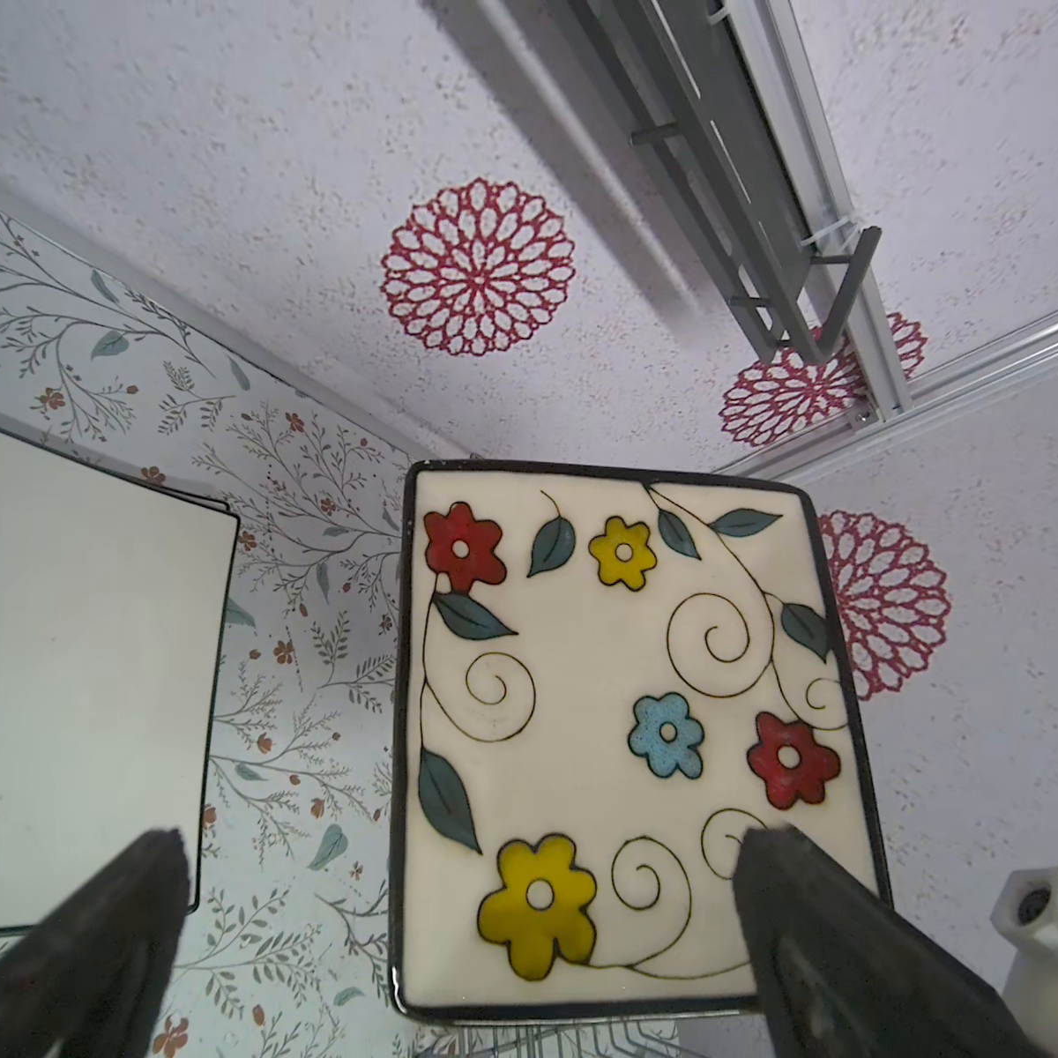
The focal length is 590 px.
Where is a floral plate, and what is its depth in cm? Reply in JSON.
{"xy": [627, 711], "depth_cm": 26.8}
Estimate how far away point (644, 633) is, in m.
0.281
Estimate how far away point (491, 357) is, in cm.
60.3
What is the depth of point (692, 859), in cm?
25.1
